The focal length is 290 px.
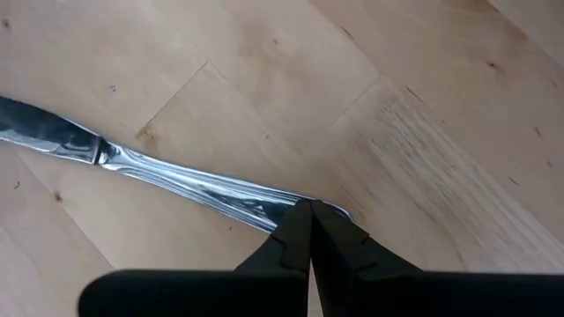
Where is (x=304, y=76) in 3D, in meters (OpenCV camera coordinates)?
(0.008, -0.033, 0.112)

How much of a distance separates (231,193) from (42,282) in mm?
93

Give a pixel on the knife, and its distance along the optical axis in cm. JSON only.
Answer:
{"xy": [168, 180], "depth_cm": 11.6}

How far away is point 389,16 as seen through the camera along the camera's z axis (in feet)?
0.356

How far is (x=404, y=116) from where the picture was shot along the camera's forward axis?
108 millimetres

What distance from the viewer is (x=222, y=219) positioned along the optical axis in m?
0.115

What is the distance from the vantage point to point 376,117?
10.9cm

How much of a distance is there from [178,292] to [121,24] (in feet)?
0.411

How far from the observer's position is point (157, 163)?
0.117 metres

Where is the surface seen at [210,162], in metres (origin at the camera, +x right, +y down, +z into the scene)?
(-0.029, 0.001, 0.115)

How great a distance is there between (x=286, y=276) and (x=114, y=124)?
0.115 m

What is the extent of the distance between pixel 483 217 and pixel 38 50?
7.68 inches

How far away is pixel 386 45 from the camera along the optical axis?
10.9 centimetres

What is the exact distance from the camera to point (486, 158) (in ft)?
0.345

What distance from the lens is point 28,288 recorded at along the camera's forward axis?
12.3 centimetres
